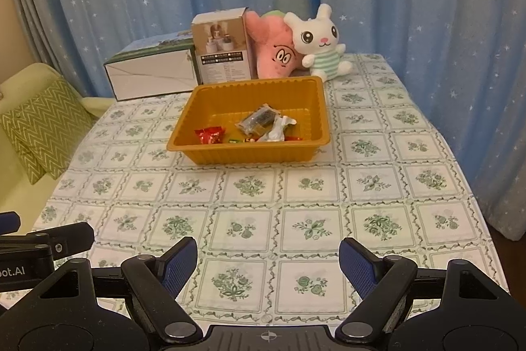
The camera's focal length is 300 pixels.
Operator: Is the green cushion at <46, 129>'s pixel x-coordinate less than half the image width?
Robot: Yes
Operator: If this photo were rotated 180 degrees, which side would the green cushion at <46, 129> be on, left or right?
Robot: Right
